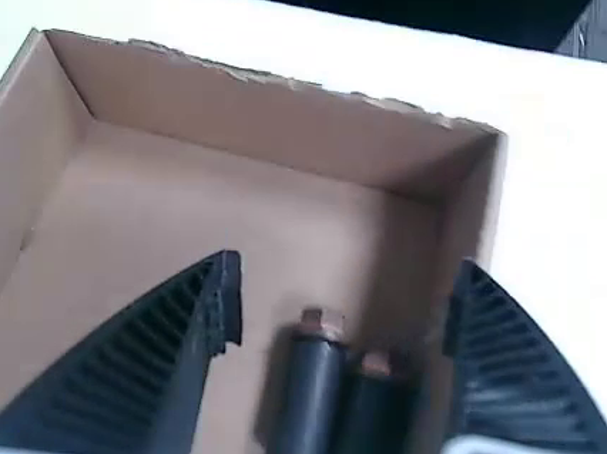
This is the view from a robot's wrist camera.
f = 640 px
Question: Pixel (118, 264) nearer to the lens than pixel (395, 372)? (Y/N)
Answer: N.

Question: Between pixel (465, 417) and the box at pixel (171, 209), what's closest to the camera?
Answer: pixel (465, 417)

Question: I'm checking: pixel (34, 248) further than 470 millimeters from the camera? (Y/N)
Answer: N.

